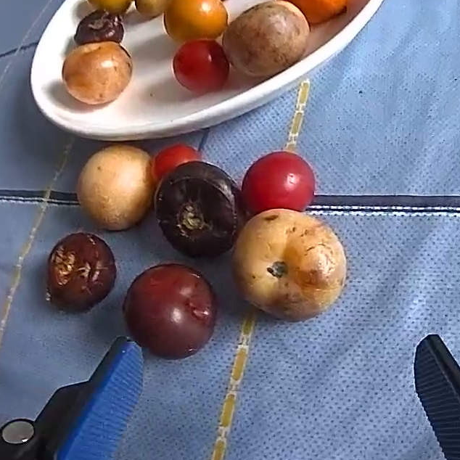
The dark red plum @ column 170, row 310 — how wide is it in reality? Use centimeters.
The dark red plum @ column 170, row 310: about 3.8 centimeters.
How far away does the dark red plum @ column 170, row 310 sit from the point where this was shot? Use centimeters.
About 16.5 centimeters.
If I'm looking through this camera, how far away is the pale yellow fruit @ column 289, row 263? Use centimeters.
16.2 centimeters from the camera.
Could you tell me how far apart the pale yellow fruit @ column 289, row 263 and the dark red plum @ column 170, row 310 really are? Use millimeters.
I get 49 millimeters.
